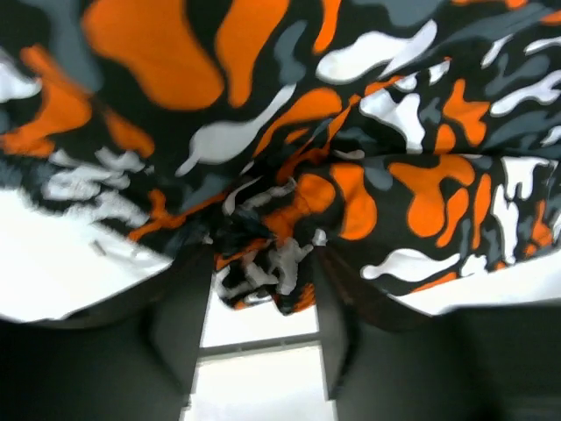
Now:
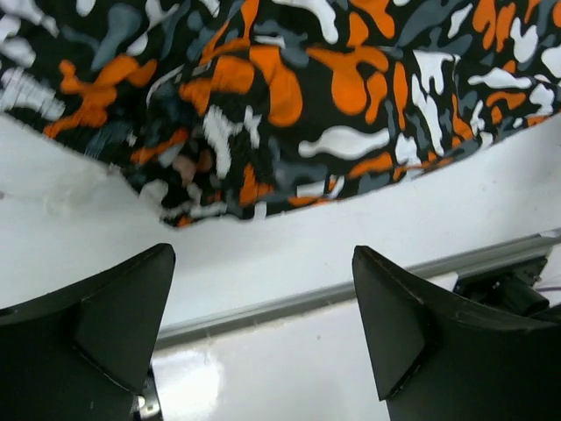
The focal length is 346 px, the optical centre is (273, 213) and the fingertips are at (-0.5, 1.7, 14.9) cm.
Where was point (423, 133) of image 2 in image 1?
[497, 246]
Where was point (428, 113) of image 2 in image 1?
[506, 221]
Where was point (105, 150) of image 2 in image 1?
[182, 250]
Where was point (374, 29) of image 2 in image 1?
[463, 137]
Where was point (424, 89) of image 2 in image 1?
[508, 195]
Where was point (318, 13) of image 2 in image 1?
[406, 132]
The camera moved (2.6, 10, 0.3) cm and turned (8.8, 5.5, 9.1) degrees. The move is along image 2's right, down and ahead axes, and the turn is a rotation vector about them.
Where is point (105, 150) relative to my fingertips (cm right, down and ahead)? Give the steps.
Same point in image 1: (182, 250)
Lens distortion: small
With the camera's turn undone = (182, 250) rotated by (-8.8, -5.5, -9.1) degrees = (154, 325)
Shift in y = 325 - 150 = 175 px
Pixels from centre = 325 - 213 = 112 px
Depth = (focal length * move down - pixels from centre * move ahead) / shift = (346 * 10 - 112 * 0.3) / 175 = (3460 - 33.6) / 175 = 3426.4 / 175 = 19.6 cm
Right of the camera = (x - centre x) * depth / focal length = (105 - 273) * 19.6 / 346 = -9.5 cm
Down from the camera = (y - centre y) * depth / focal length = (150 - 213) * 19.6 / 346 = -3.6 cm
Offset = (right, down, depth) - fingertips = (-9.5, -3.6, 19.6) - (-0.5, 1.7, 14.9) = (-9.0, -5.3, 4.7) cm
If I closed now, would that point be between the fingertips? no
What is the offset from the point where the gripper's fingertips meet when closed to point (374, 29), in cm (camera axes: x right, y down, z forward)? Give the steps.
Same point in image 1: (463, 137)
Lens distortion: small
With the camera's turn undone = (463, 137) rotated by (-8.8, -5.5, -9.1) degrees = (408, 169)
Shift in y = 169 - 29 = 140 px
Pixels from centre = 169 - 213 = -44 px
Depth = (focal length * move down - pixels from centre * move ahead) / shift = (346 * 10 - (-44) * 0.3) / 140 = (3460 - (-13.2)) / 140 = 3473.2 / 140 = 24.8 cm
Right of the camera ≈ 7.3 cm
Down from the camera ≈ -13.4 cm
Offset = (right, down, depth) - fingertips = (7.3, -13.4, 24.8) - (-0.5, 1.7, 14.9) = (7.8, -15.1, 9.9) cm
If I closed now, would that point be between the fingertips? no
